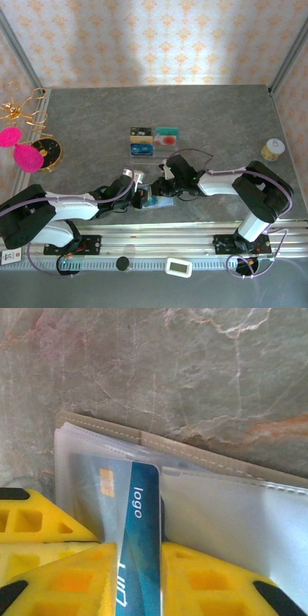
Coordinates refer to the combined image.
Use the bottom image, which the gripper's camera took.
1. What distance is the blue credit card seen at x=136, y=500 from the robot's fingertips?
2.0 centimetres
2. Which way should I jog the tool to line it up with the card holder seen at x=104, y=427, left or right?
left
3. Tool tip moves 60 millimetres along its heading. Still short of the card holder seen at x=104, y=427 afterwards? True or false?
false
